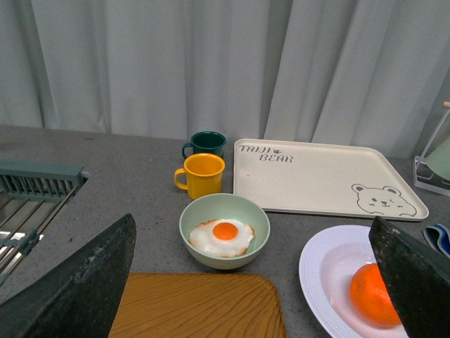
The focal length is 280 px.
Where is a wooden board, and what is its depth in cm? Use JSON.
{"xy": [162, 304], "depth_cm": 34.5}
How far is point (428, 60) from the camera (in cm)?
58.7
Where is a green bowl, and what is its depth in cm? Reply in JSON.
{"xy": [216, 205], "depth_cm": 46.7}
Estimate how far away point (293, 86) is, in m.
0.644
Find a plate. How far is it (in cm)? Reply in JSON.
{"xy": [336, 251], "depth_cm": 42.3}
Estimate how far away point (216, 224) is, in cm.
44.9
